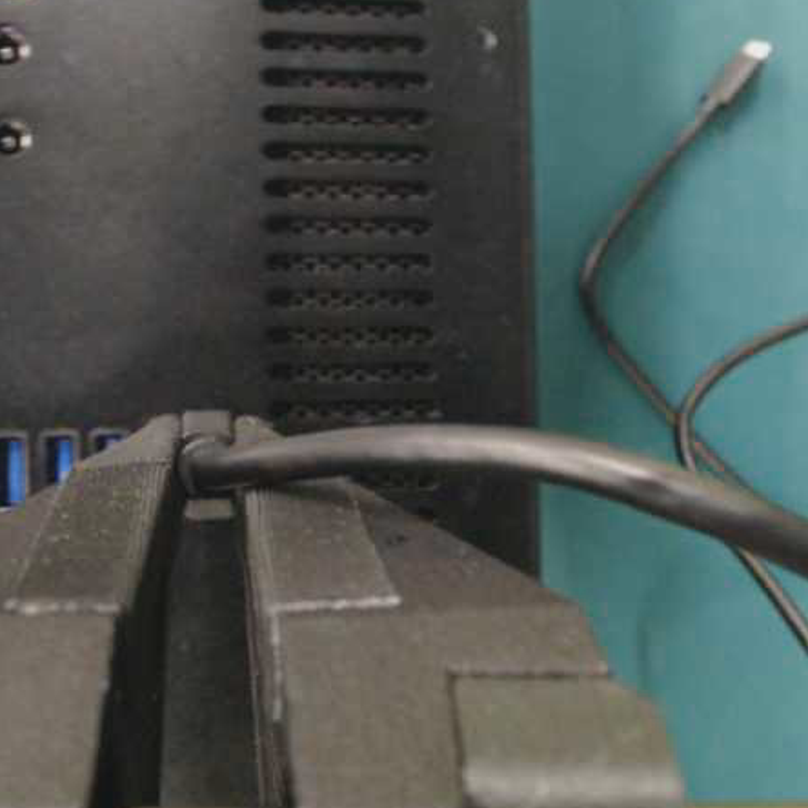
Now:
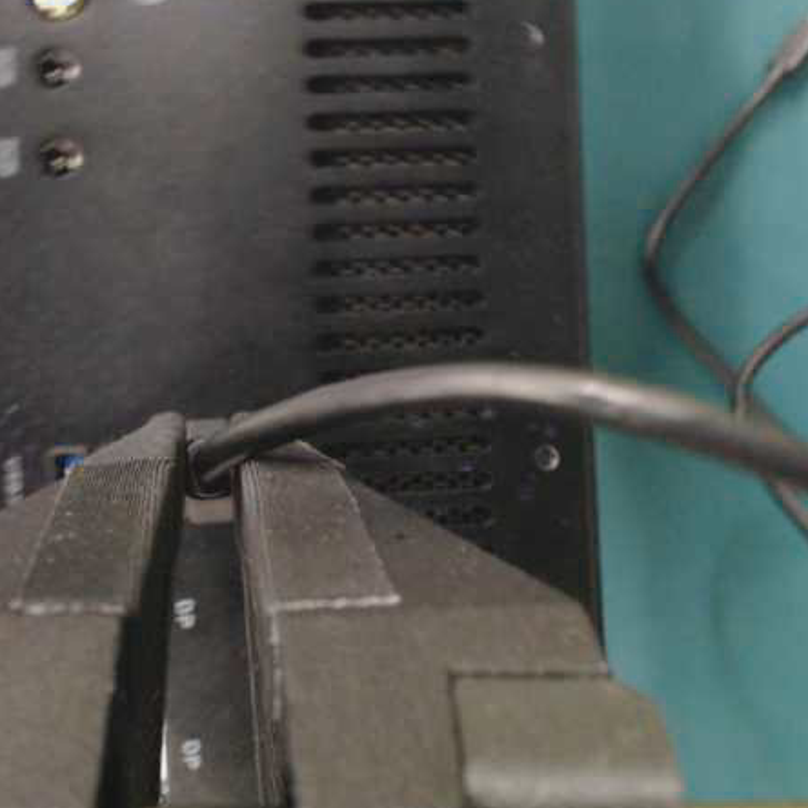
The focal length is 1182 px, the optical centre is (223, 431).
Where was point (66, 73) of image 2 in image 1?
[19, 51]
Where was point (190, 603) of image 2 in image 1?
hidden
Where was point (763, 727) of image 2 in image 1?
[685, 750]
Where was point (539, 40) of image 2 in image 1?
[493, 45]
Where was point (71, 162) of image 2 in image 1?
[22, 142]
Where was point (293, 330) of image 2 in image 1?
[243, 321]
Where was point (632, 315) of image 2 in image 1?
[567, 339]
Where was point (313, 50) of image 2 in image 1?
[270, 41]
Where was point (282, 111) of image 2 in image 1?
[238, 101]
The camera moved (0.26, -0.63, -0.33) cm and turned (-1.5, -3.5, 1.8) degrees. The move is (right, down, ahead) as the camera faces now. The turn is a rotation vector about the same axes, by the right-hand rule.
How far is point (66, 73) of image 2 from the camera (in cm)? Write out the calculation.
In image 1: (19, 51)
Lens distortion: small
Without the rotation = (19, 51) rotated by (1.5, 3.5, -1.8) degrees = (79, 26)
Disparity in y = 26 - 73 = -47 px
Pixels from centre = 26 - 431 = -405 px
Depth = (focal length * move down - pixels from centre * move ahead) / disparity = (1182 * (-0.63) - (-405) * (-0.33)) / (-47) = (-744.66 - 133.65) / (-47) = -878.31 / (-47) = 18.7 cm
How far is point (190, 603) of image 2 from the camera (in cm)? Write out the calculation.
In image 1: hidden, so can't triangulate
Depth by eye ≈ 19.4 cm
